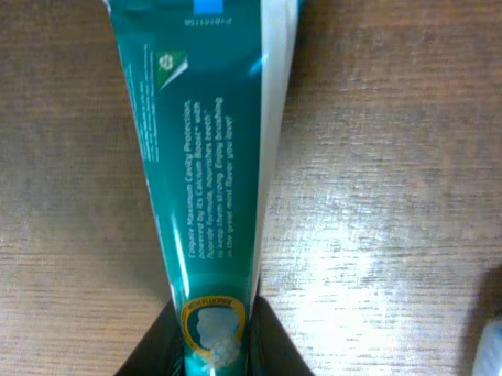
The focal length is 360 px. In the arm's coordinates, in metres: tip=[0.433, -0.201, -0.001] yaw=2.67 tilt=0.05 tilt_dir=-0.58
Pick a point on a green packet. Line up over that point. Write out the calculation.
Green packet: pixel (206, 41)
Spot straight below the gripper: (206, 318)
Offset right in the image ≈ 0.001 m
Offset up in the image ≈ 0.069 m
Image right, in the arm's axes = (cos(yaw), sin(yaw)) = (cos(2.67), sin(2.67)) = (-0.891, 0.454)
Image up, in the arm's axes = (-sin(yaw), cos(yaw)) = (-0.454, -0.891)
Move = offset right * image right + offset up * image up = 0.001 * (-0.891, 0.454) + 0.069 * (-0.454, -0.891) = (-0.032, -0.061) m
Goal = tip + move = (0.433, -0.201) + (-0.032, -0.061) = (0.401, -0.262) m
Distance to move = sqrt((-0.032)^2 + (-0.061)^2) = 0.069 m
Lined up before moving (within 0.02 m)? 0.069 >= 0.02, so no
